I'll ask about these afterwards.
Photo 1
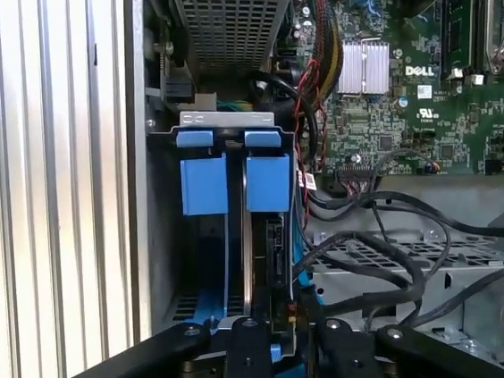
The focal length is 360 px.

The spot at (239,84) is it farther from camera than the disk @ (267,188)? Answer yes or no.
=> yes
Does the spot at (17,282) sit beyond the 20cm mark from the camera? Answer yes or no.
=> yes
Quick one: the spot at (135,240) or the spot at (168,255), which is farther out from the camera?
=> the spot at (168,255)
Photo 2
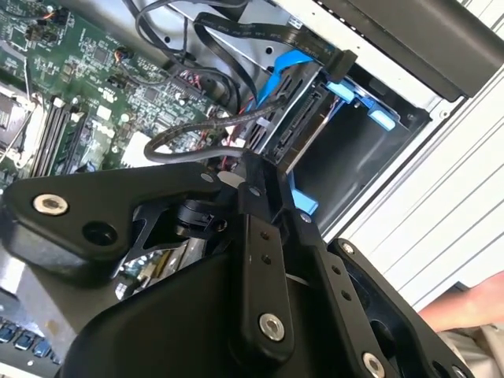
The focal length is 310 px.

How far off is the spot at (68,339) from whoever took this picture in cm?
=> Around 6.1cm.
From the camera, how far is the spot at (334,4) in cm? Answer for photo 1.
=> I'd estimate 30.4cm.
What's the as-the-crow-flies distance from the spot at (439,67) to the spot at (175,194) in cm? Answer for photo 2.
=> Around 14.8cm, point to point.
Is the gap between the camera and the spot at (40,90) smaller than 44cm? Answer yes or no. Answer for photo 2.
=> yes
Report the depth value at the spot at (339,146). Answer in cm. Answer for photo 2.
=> Around 27.4cm.
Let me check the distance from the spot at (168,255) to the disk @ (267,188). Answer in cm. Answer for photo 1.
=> About 9.0cm apart.
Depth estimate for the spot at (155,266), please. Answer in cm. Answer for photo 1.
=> It's about 18.1cm away.
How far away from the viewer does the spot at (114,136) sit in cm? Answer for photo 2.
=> Its depth is about 34.8cm.
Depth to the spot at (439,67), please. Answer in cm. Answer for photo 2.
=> Roughly 15.8cm from the viewpoint.
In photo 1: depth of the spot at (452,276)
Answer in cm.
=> Looks like 23.9cm.
